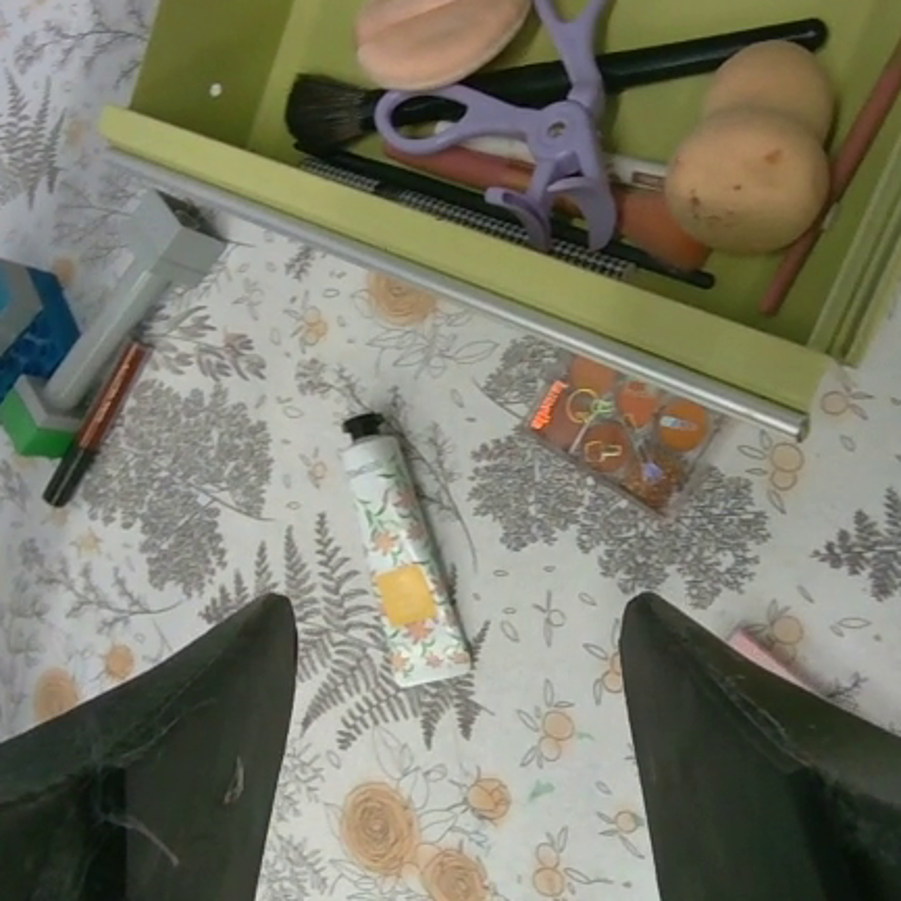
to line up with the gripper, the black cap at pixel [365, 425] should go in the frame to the right.
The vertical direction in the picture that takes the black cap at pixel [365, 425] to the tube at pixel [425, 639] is down.
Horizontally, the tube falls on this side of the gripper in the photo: left
